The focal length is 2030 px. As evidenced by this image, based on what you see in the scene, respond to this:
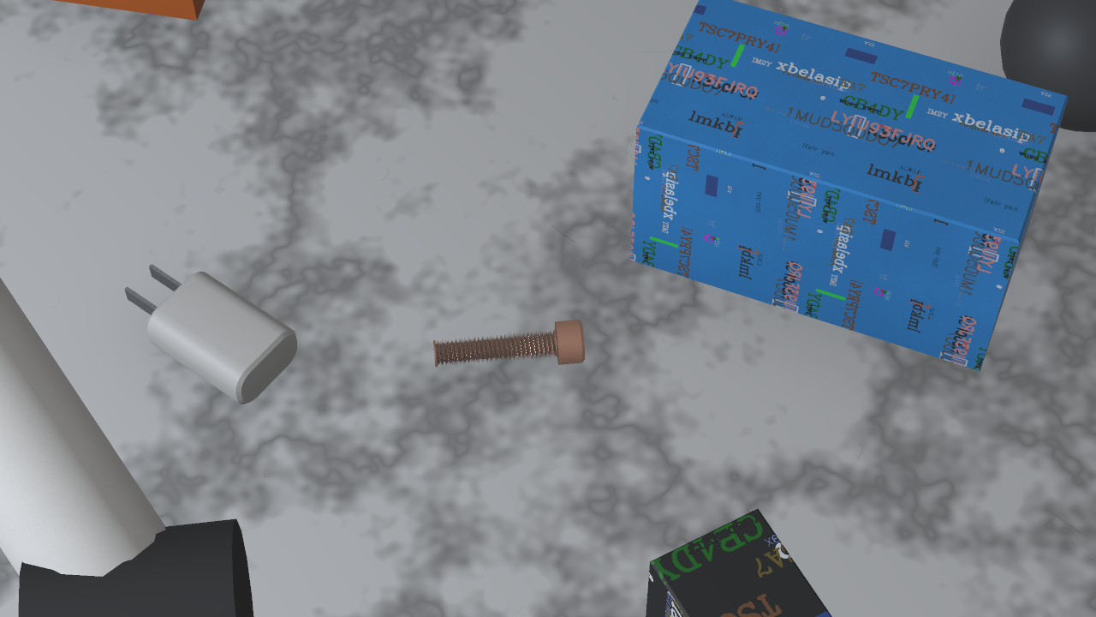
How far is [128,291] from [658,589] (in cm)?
25.0

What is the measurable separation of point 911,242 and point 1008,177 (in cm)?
3.8

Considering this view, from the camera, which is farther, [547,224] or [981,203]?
[547,224]

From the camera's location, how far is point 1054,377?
726mm

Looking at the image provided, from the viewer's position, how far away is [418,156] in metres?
0.785

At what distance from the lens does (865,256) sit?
0.700m

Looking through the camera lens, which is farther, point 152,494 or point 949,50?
point 949,50

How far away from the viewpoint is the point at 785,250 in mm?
715

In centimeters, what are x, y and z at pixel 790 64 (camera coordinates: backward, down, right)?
(-70.8, -8.5, 8.4)

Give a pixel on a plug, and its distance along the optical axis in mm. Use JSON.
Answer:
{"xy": [218, 334], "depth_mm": 715}

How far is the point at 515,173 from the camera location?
78.0 cm

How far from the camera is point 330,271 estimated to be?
2.475 feet

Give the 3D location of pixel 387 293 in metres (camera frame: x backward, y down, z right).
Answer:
(-0.748, -0.006, -0.059)

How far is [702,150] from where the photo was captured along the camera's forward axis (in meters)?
0.689

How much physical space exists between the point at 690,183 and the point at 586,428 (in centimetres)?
9.3

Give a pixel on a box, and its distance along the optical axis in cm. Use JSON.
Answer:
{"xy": [840, 177], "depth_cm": 67.9}

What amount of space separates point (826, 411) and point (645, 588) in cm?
9.6

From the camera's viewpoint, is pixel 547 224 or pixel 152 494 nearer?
pixel 152 494

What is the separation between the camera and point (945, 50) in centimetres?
81.5
